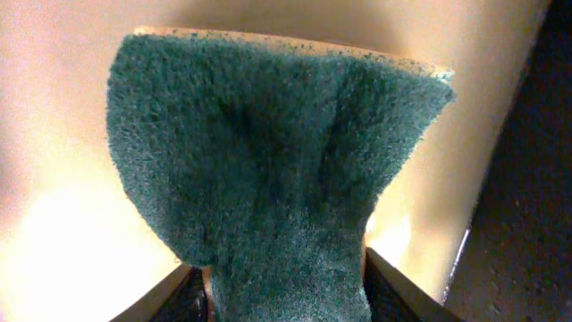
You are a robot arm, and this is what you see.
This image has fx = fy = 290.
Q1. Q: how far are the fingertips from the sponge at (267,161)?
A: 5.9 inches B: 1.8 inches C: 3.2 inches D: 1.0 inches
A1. B

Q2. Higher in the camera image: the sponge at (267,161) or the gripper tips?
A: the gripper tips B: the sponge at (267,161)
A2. B

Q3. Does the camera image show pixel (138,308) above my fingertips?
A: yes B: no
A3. B

